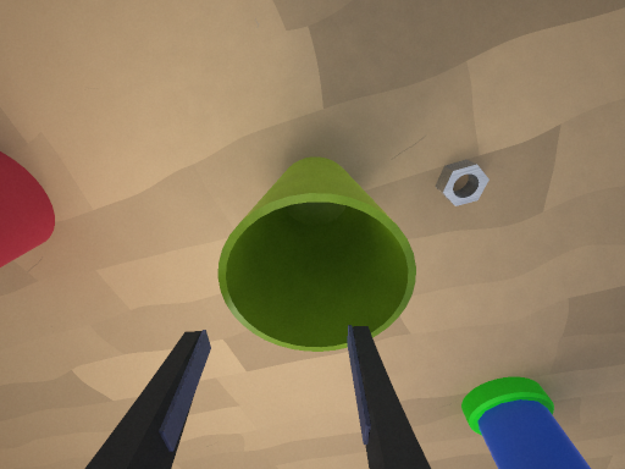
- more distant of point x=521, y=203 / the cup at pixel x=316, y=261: point x=521, y=203
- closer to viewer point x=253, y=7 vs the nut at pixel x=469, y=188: point x=253, y=7
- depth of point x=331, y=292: 14.8 cm
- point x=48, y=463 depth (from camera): 39.8 cm
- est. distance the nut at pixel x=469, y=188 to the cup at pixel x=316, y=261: 11.8 cm
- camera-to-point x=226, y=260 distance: 10.0 cm
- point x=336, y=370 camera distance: 29.2 cm
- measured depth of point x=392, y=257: 11.8 cm
